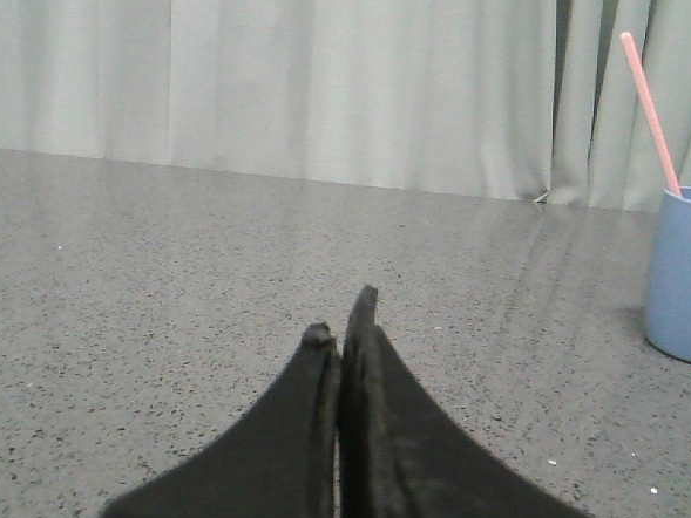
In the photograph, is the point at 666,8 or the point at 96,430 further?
the point at 666,8

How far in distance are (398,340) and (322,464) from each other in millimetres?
296

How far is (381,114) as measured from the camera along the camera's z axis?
2.505 feet

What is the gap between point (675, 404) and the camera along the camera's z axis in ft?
1.087

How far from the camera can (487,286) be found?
1.570ft

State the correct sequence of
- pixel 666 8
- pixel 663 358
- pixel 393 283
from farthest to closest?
1. pixel 666 8
2. pixel 393 283
3. pixel 663 358

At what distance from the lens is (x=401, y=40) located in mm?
726

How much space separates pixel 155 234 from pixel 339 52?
36.4cm

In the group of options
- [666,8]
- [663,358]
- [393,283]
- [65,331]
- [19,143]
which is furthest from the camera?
[19,143]

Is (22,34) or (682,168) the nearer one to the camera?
(22,34)

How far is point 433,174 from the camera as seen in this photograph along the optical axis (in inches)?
31.38

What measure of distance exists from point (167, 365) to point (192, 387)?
0.086 feet

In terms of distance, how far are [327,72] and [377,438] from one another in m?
0.716

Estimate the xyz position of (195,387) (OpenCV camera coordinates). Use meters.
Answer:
(-0.077, 0.066, 0.301)

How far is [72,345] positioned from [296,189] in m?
0.439

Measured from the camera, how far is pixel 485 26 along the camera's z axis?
71.8 centimetres

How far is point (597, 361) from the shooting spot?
0.371 meters

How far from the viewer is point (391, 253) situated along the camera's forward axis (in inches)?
21.09

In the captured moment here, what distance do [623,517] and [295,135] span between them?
2.045 ft

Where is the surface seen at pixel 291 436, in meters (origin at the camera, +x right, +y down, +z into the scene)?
(-0.007, 0.023, 0.076)

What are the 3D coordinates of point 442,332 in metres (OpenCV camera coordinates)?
(0.066, 0.049, 0.390)

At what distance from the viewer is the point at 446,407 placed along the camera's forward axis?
307 mm

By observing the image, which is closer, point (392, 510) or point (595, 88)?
point (392, 510)
